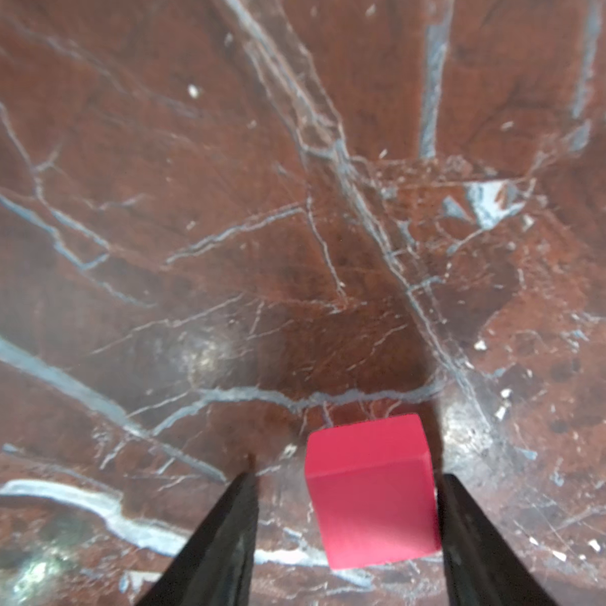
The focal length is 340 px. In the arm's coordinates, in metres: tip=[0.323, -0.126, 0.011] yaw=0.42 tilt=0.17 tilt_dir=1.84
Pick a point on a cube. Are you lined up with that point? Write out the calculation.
Cube: pixel (368, 461)
Where the gripper would land: (348, 498)
Offset right in the image ≈ 0.005 m
Offset up in the image ≈ 0.018 m
Image right, in the arm's axes = (cos(yaw), sin(yaw)) = (cos(0.42), sin(0.42)) = (0.913, 0.408)
Image up, in the arm's axes = (-sin(yaw), cos(yaw)) = (-0.408, 0.913)
Move = offset right × image right + offset up × image up = 0.005 × (0.913, 0.408) + 0.018 × (-0.408, 0.913) = (-0.003, 0.018) m
Goal = tip + move = (0.323, -0.126) + (-0.003, 0.018) = (0.320, -0.108) m
Distance to move = √((-0.003)² + 0.018²) = 0.018 m
Lined up (within 0.02 m)? 0.018 < 0.02, so yes
